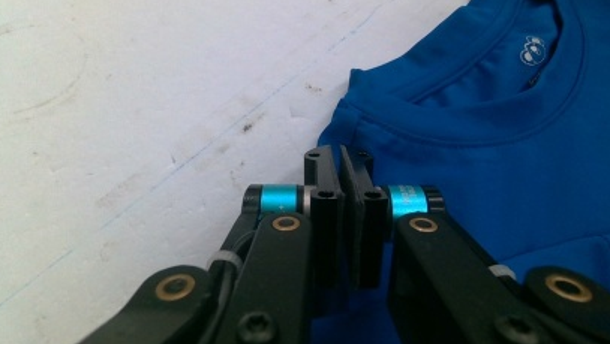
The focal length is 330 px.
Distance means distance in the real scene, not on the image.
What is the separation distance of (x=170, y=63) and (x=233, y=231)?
96 mm

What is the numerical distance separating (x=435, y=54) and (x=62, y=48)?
16.5 centimetres

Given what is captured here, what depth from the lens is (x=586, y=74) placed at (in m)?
0.14

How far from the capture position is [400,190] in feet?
0.28

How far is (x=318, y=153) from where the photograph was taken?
0.10 metres

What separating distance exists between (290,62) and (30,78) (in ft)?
0.36

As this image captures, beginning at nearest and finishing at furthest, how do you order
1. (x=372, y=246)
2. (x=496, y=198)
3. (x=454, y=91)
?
(x=372, y=246), (x=496, y=198), (x=454, y=91)

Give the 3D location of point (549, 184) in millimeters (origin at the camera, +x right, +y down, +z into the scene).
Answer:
(87, 5, 114)

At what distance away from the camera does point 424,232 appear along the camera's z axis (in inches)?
2.73

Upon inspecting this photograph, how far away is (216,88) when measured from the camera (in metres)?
0.14

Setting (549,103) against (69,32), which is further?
(69,32)

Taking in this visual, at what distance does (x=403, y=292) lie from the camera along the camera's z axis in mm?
71

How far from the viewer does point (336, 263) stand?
0.271 ft

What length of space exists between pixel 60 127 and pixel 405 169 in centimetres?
13.2

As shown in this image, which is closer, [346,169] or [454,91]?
[346,169]

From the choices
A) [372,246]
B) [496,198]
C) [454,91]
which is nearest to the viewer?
[372,246]

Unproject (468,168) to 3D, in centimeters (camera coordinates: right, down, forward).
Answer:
(5.8, -0.1, 11.5)

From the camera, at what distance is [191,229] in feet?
0.36

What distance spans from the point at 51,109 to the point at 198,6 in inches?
3.13

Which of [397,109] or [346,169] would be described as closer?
[346,169]

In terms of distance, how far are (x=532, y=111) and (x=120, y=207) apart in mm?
157

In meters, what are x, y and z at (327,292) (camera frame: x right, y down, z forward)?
(0.006, 0.031, 0.083)

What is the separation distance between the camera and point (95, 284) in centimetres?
10.1
